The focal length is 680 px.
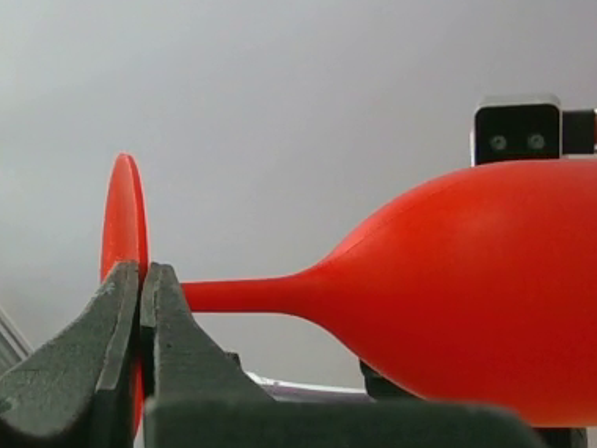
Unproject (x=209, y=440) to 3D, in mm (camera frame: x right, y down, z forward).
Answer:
(-4, 10, 33)

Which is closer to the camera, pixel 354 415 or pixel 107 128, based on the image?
pixel 354 415

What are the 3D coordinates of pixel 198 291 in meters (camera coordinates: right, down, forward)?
(-0.025, 0.017, 0.167)

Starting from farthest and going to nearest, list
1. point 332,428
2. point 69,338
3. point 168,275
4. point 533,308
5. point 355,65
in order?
point 355,65
point 533,308
point 168,275
point 69,338
point 332,428

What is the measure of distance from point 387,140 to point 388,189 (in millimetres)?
57

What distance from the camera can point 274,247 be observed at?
0.848 meters

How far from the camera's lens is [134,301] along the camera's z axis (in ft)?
0.370

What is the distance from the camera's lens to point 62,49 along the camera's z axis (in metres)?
0.818

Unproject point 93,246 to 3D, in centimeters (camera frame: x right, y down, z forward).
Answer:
(-27.6, 3.0, 88.2)

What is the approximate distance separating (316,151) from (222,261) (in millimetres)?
185

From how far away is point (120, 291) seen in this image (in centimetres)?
11.7

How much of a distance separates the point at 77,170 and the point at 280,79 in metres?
0.293

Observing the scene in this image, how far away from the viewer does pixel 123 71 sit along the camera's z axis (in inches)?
32.09

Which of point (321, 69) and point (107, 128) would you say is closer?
point (321, 69)

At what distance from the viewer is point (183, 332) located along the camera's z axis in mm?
99

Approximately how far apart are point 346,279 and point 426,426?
0.135 metres

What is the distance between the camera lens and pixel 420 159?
797 millimetres

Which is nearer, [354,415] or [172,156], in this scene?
[354,415]

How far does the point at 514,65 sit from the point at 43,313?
2.221ft

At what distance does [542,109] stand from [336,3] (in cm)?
42.9

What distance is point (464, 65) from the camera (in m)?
0.765

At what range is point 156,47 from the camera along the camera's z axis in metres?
0.802

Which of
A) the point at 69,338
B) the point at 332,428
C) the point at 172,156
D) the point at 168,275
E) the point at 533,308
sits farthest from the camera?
the point at 172,156
